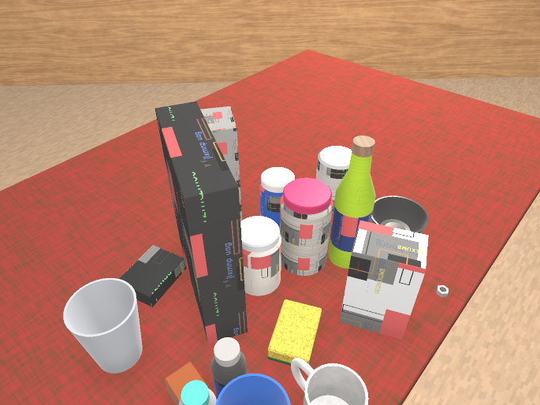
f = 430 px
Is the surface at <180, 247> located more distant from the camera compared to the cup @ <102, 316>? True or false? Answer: True
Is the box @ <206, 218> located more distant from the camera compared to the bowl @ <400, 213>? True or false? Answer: False
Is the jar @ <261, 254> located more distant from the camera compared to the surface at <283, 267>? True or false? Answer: False
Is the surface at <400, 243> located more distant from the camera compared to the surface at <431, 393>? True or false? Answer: False
